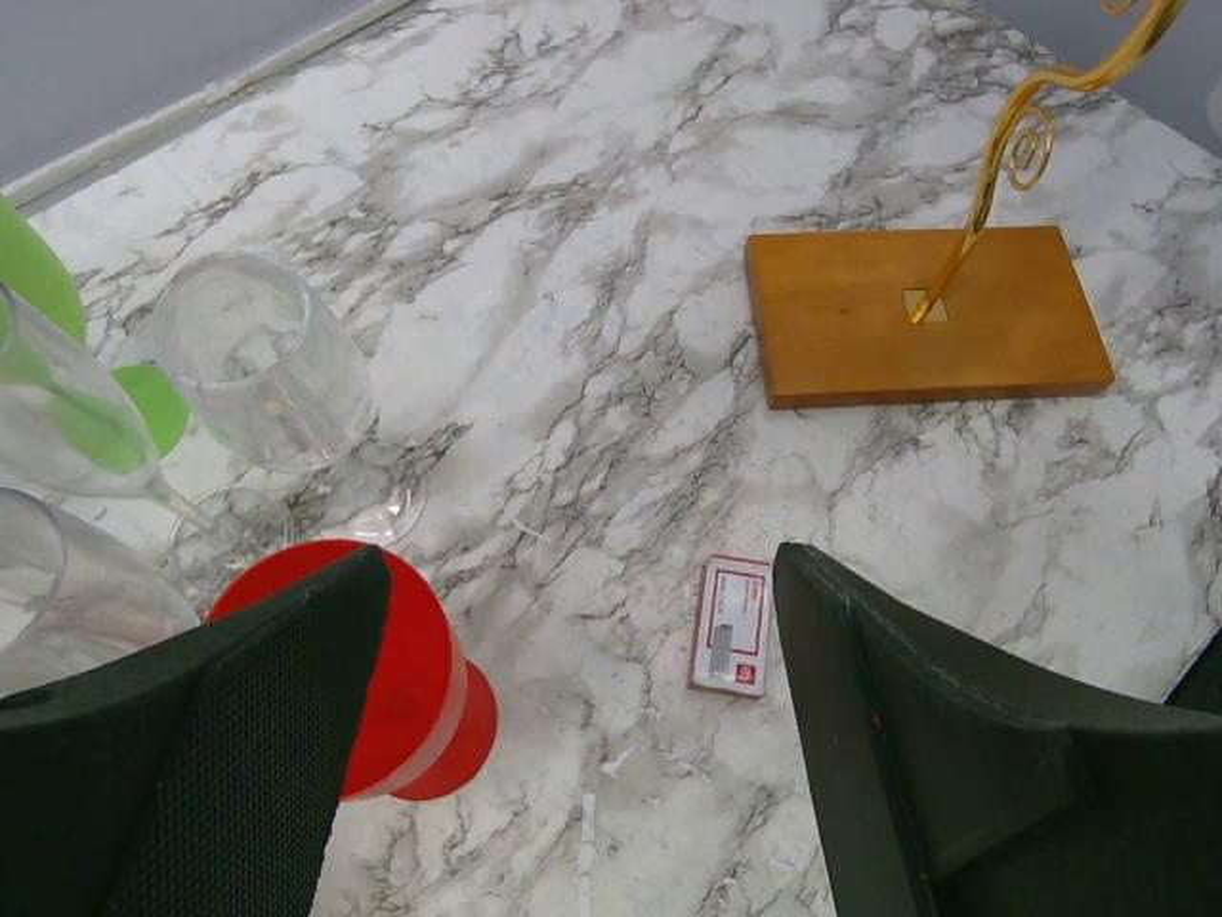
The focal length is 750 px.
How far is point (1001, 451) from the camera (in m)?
0.45
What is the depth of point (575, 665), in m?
0.40
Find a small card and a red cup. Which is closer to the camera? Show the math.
Small card: pixel (736, 587), depth ≈ 39.9 cm
Red cup: pixel (426, 736), depth ≈ 22.5 cm
Compare the depths: 22.5 < 39.9
Closer: red cup
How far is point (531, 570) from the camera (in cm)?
41.5
